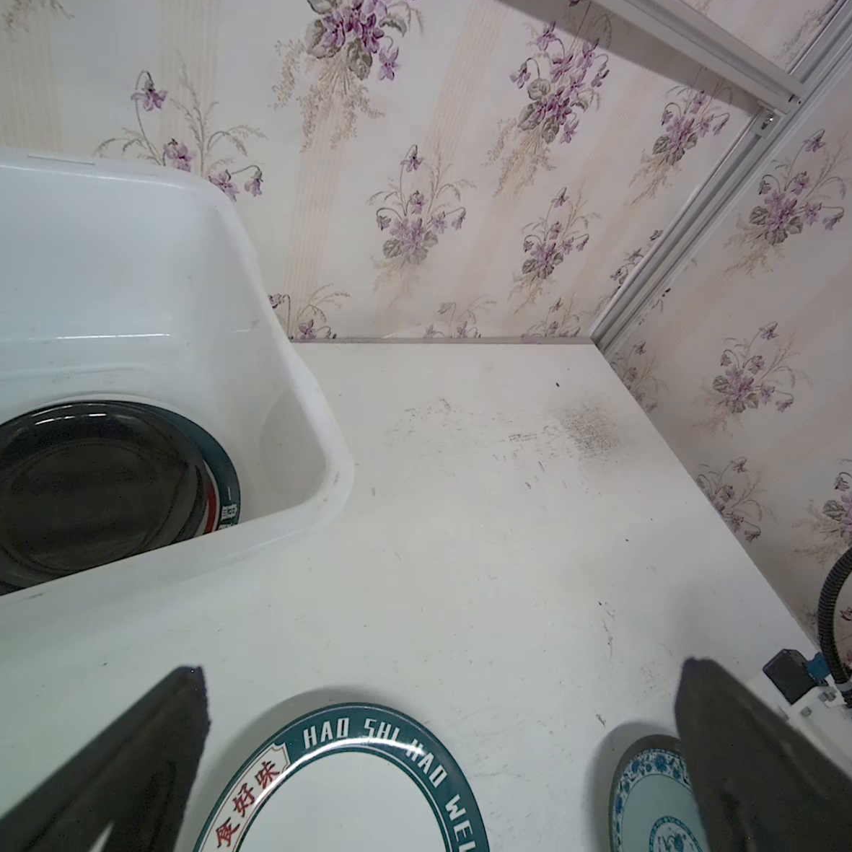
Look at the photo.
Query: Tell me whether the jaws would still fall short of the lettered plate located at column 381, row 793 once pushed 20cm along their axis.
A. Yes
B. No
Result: B.
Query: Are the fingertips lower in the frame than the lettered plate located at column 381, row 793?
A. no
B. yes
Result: A.
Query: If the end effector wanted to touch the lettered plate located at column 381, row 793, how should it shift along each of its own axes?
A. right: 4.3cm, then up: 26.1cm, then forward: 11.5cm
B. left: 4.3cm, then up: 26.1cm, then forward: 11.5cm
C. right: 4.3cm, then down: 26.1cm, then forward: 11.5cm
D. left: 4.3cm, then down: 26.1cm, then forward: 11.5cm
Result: D.
